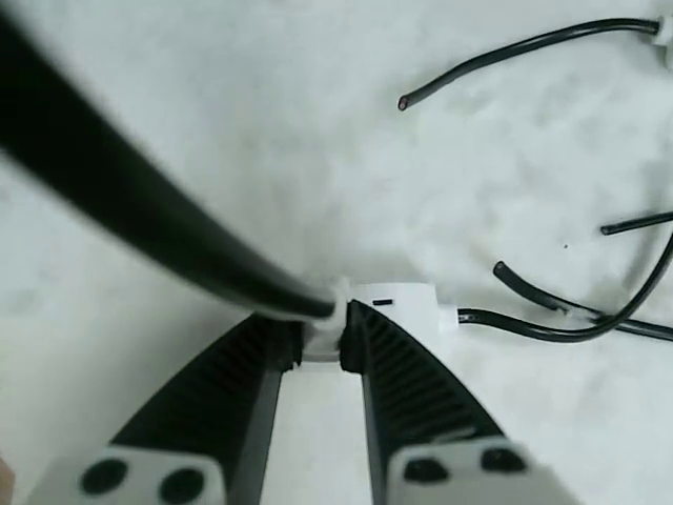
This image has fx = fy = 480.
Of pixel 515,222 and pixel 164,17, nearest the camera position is pixel 515,222.
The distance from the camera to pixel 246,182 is 19 cm.
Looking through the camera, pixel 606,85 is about 20 cm away.
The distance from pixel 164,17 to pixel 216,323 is 14 cm.
